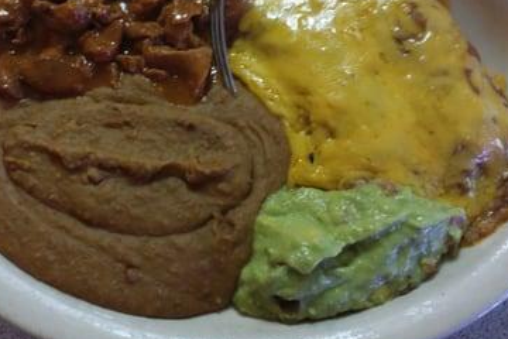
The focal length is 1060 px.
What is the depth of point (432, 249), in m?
0.425
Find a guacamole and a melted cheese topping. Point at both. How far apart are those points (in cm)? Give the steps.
Guacamole: at (342, 250), depth ≈ 41.6 cm
Melted cheese topping: at (377, 76), depth ≈ 44.9 cm
Difference in the image plane ≈ 7.1 cm
Depth difference = 44.9 − 41.6 = 3.3 cm
Distance = √(difference in the image plane² + depth difference²) = √(7.1² + 3.3²) = 7.8 cm
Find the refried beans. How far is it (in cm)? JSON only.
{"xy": [117, 189], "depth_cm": 43.9}
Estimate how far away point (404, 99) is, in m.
0.445
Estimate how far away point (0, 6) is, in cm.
47.6
